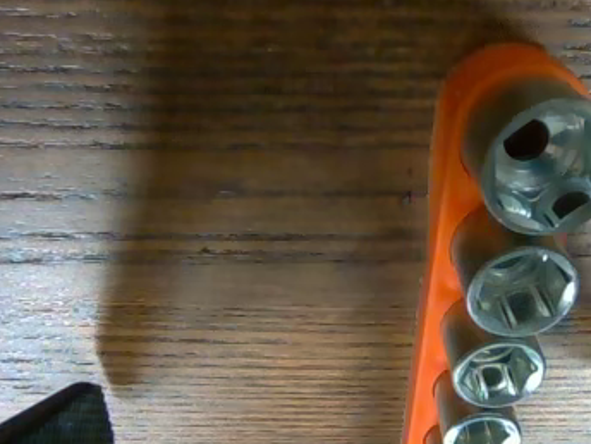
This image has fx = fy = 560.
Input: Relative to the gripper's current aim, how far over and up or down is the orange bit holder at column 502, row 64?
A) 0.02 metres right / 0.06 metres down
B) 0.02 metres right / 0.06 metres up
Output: B
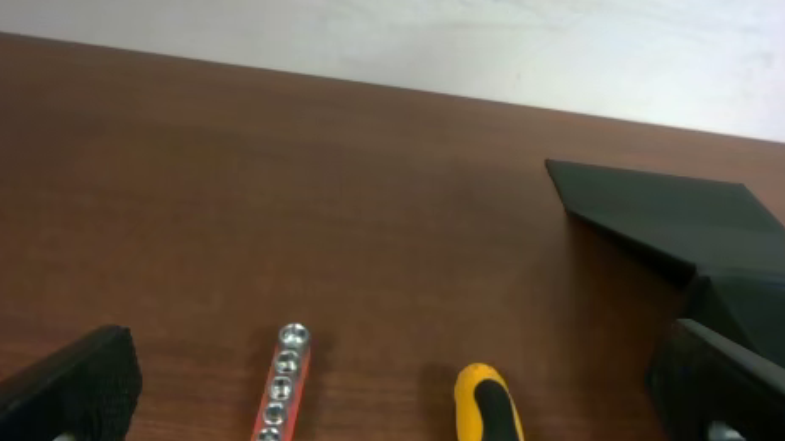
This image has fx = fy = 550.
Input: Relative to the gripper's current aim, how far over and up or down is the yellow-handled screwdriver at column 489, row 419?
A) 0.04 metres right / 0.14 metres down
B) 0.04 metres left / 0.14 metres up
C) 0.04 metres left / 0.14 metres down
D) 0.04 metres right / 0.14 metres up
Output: A
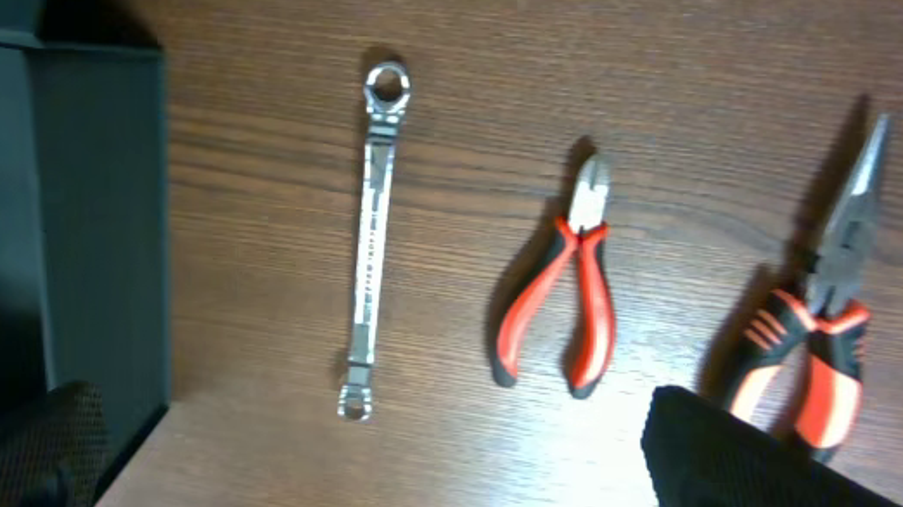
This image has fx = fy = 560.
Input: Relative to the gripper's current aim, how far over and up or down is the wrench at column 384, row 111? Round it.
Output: 0.00 metres right / 0.01 metres up.
